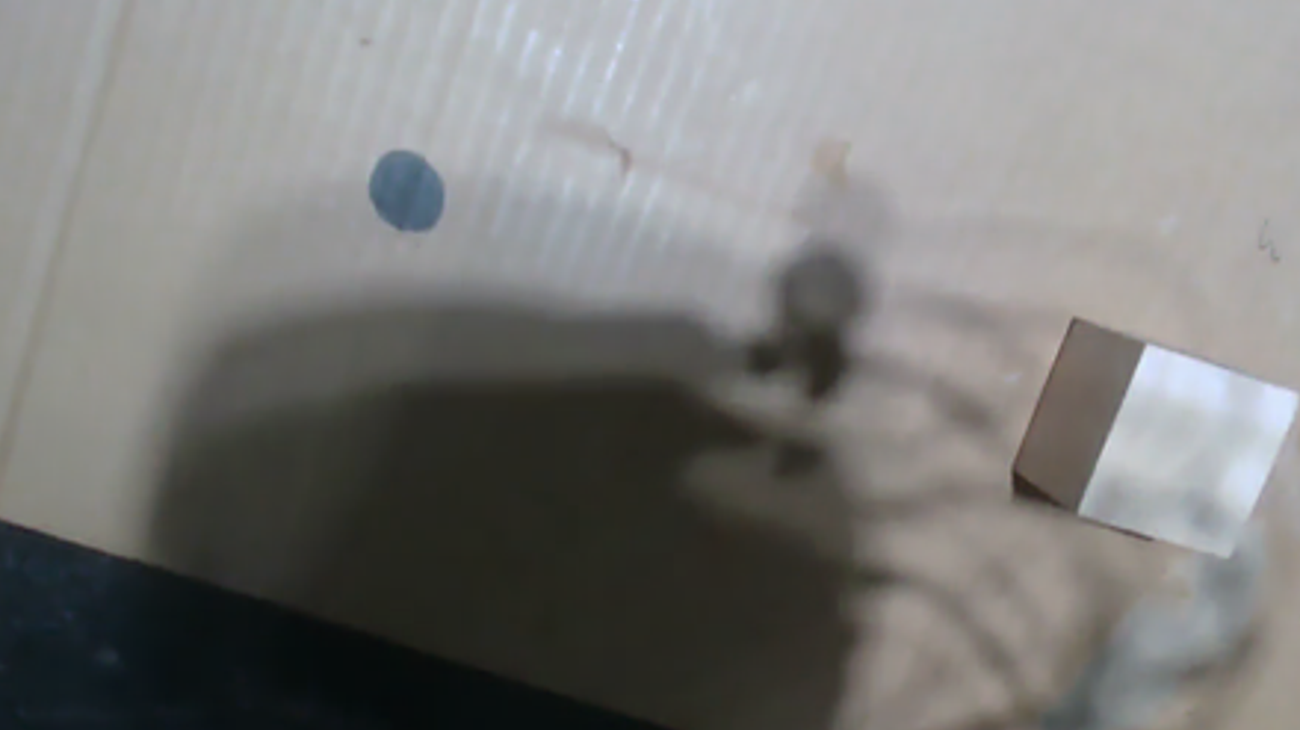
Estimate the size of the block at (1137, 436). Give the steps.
Actual size ~ 6.6 cm
Edge pixels: (1039, 402), (1265, 481)
Size in pixels = sqrt((1265 - 1039)**2 + (481 - 402)**2) = 239 px
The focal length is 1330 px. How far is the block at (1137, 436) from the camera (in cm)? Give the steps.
Depth = focal length * actual size / size in pixels = 1330 * 6.6 / 239 = 36.7 cm
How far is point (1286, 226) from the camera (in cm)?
40.7
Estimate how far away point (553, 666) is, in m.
0.42
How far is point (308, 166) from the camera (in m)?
0.38
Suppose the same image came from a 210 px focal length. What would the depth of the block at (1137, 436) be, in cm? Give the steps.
Depth = focal length * actual size / size in pixels = 210 * 6.6 / 239 = 5.8 cm
